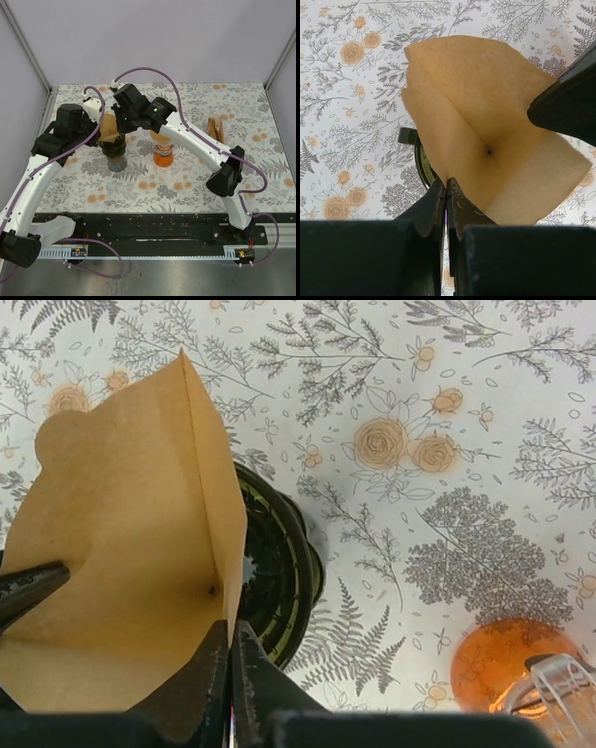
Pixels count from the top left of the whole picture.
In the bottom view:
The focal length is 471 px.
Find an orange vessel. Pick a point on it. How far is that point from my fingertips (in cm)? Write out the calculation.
Where the fingertips would meet: pixel (229, 633), depth ≈ 14.9 cm
Orange vessel: pixel (505, 663), depth ≈ 34.7 cm
Ahead = object depth − fingertip depth = 34.7 − 14.9 = 19.8 cm
Right of the fingertips ≈ 20.4 cm
Down from the fingertips ≈ 4.9 cm
Total distance = √(ahead² + right² + down²) = √(19.8² + 20.4² + 4.9²) = 28.8 cm
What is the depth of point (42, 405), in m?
0.439
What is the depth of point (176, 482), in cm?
15.7
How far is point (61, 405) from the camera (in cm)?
43.4
